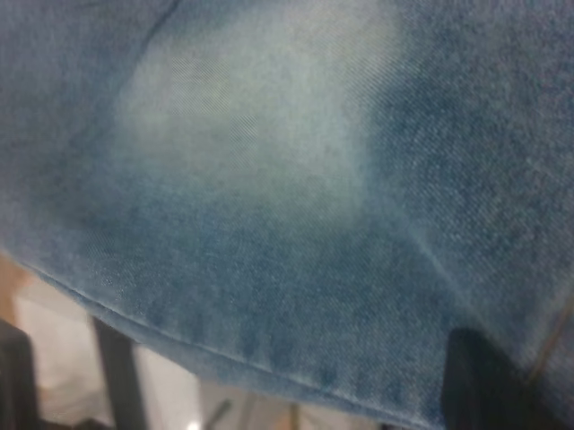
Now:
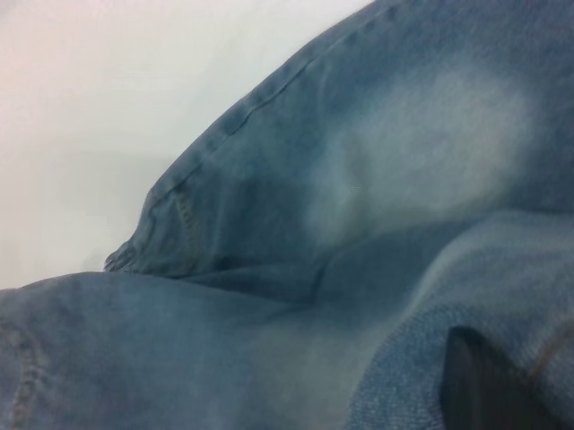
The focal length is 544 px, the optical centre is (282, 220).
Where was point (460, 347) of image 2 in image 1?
on the gripper
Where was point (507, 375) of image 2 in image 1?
on the gripper
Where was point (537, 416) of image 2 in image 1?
on the gripper
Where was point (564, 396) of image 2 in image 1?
on the gripper
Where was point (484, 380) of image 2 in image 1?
on the gripper
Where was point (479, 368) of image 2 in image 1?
on the gripper
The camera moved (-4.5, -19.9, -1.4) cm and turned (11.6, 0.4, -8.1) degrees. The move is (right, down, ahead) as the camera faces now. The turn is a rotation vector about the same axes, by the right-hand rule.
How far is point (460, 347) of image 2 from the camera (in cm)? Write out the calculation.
Same point in image 1: it moves with the camera, so can't triangulate
Depth by eye ≈ 11.6 cm
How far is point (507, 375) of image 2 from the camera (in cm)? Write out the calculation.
Same point in image 1: it moves with the camera, so can't triangulate
Depth by eye ≈ 10.3 cm
